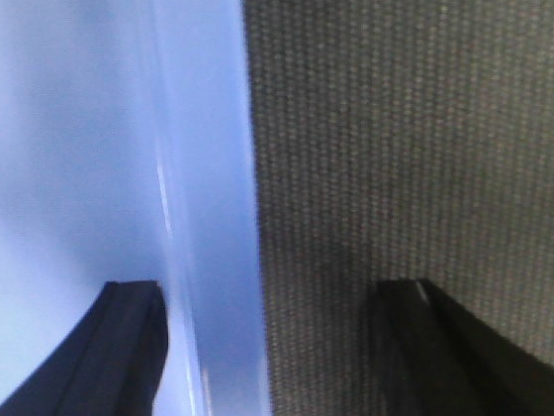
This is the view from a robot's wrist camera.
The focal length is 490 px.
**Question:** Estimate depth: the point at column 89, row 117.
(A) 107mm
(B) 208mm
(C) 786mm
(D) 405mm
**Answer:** A

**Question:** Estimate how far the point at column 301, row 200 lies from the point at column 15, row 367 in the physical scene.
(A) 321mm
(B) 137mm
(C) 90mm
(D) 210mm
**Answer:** C

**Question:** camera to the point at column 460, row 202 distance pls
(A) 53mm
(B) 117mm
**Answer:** B

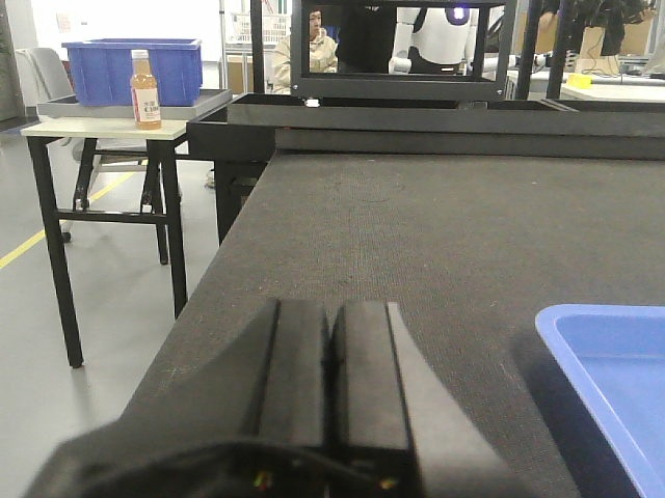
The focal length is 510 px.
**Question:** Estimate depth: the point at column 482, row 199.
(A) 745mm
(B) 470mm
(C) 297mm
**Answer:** A

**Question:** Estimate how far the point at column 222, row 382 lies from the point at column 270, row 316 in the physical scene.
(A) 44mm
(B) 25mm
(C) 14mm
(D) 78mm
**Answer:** B

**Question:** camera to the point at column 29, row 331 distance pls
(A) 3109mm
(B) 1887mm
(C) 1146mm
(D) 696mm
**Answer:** B

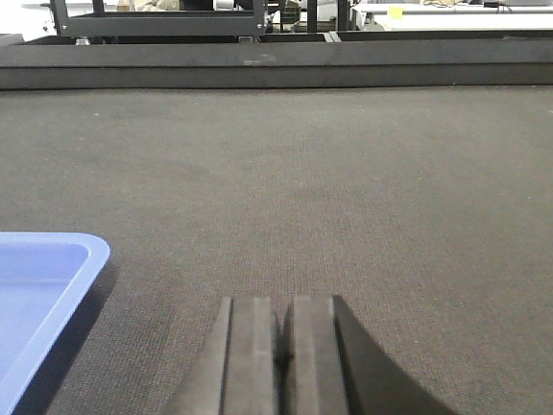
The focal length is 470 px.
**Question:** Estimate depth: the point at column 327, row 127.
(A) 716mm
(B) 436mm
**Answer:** A

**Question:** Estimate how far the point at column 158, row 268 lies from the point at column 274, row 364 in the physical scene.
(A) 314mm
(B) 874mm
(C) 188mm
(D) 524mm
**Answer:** A

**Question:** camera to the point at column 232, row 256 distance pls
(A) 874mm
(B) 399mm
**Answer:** B

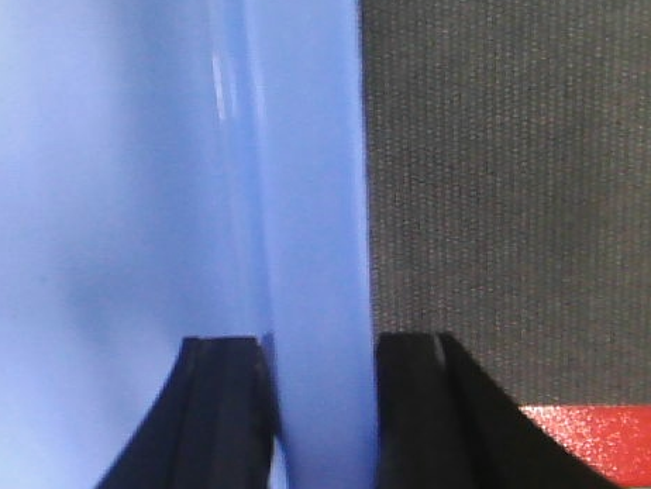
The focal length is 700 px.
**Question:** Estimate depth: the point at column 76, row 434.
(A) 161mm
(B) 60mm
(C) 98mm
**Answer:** A

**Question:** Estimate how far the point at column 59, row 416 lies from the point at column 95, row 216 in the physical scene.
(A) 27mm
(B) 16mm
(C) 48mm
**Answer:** C

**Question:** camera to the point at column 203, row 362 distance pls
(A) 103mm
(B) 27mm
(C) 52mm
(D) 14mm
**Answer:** A

